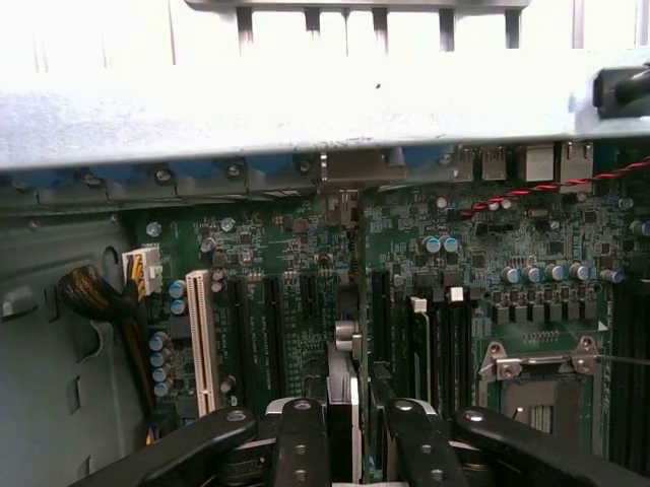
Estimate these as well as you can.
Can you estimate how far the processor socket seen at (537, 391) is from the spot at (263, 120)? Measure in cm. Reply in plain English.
The estimated distance from the processor socket seen at (537, 391) to the spot at (263, 120) is 24.2 cm.

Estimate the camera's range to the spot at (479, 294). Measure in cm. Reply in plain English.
The distance between the lens and the spot at (479, 294) is 21.3 cm.

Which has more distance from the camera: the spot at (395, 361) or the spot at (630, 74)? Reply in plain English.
As for the spot at (630, 74) and the spot at (395, 361), the farther away is the spot at (395, 361).

